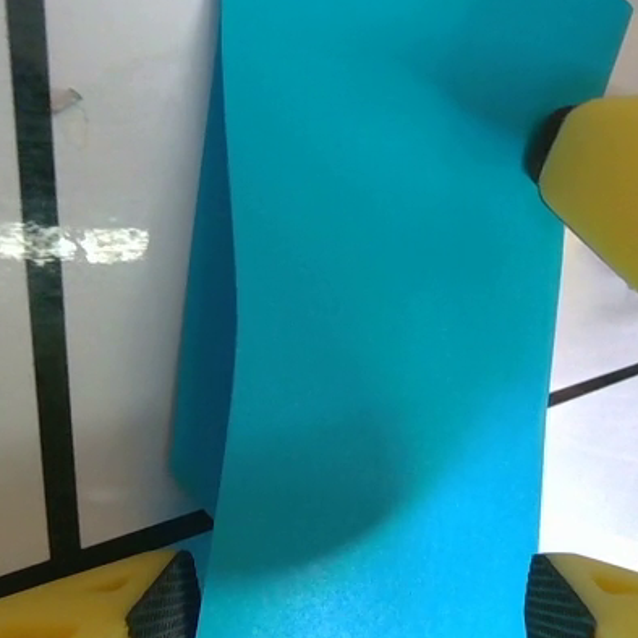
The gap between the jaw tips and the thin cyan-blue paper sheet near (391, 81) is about 3 in.
